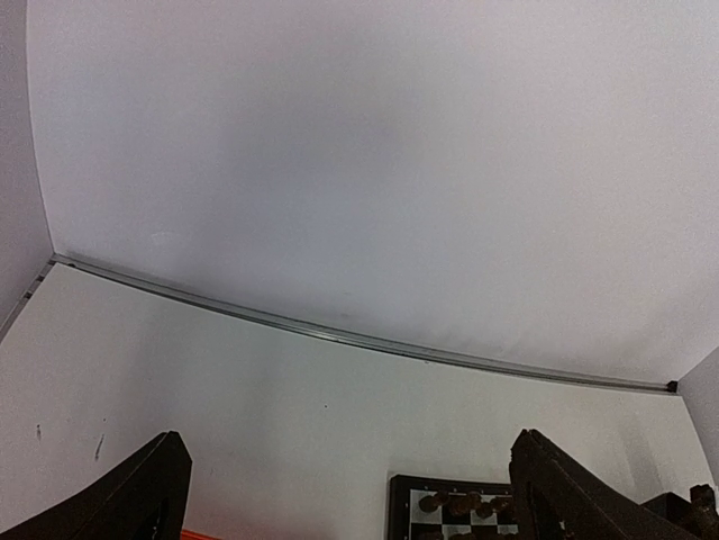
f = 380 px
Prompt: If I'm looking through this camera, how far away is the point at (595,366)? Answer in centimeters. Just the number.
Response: 53.1

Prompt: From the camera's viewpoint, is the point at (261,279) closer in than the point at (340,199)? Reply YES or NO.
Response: NO

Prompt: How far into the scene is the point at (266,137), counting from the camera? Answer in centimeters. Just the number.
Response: 31.2

